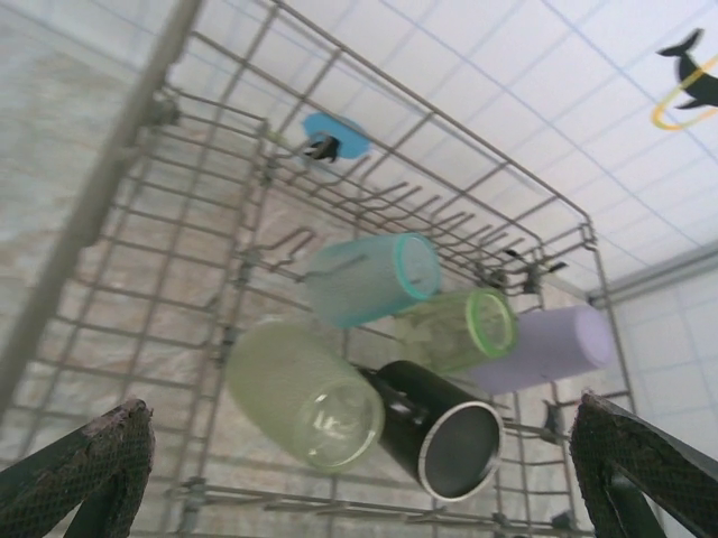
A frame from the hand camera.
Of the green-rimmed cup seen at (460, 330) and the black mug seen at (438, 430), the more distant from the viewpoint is the green-rimmed cup.
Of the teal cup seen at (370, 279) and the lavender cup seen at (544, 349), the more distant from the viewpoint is the lavender cup.
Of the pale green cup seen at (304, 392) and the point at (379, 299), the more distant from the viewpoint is the point at (379, 299).
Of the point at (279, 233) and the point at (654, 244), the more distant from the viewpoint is the point at (654, 244).
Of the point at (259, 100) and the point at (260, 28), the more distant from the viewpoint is the point at (259, 100).
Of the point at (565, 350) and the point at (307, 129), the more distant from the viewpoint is the point at (307, 129).
